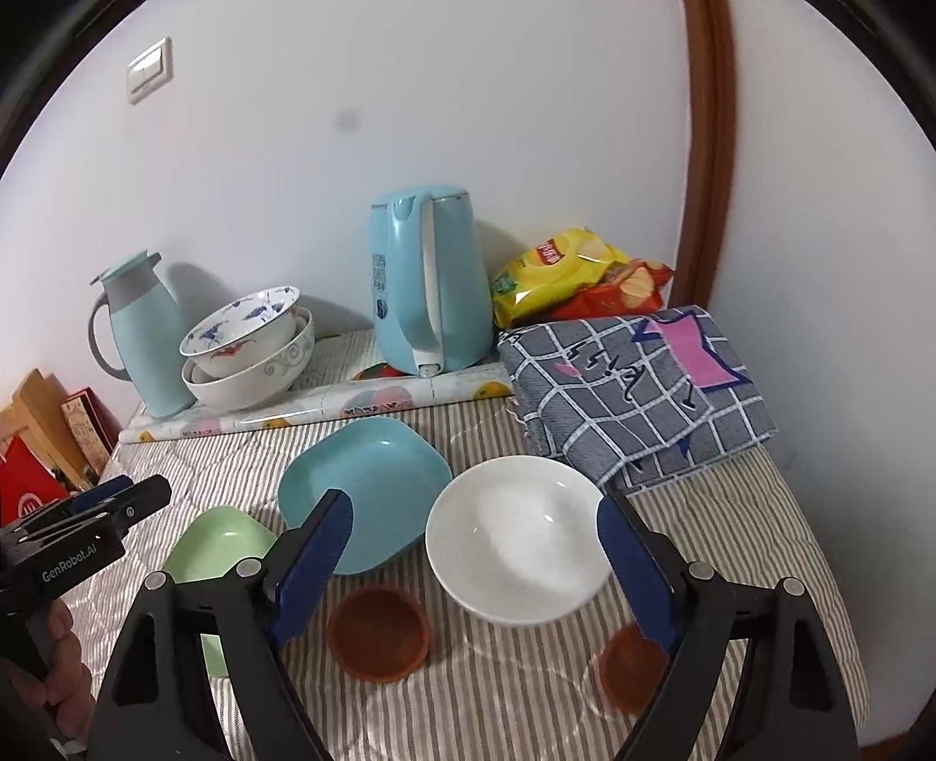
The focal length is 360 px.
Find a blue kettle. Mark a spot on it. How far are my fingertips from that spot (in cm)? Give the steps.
Where the fingertips would meet: pixel (478, 498), depth ≈ 12.9 cm
Blue kettle: pixel (414, 323), depth ≈ 30.7 cm
Forward = object depth - fingertip depth = 30.7 - 12.9 = 17.8 cm
Right of the fingertips ≈ -5.4 cm
Down from the fingertips ≈ -10.2 cm
Total distance = √(forward² + right² + down²) = √(17.8² + (-5.4)² + (-10.2)²) = 21.2 cm
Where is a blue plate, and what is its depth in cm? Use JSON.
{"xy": [378, 460], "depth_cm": 32.1}
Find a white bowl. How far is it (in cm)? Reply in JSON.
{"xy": [235, 350], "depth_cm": 32.4}
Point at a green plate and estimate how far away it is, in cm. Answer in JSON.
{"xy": [219, 537], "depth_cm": 25.0}
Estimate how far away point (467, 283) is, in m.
0.36
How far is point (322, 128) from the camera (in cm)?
32.7
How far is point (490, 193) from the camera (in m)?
0.42
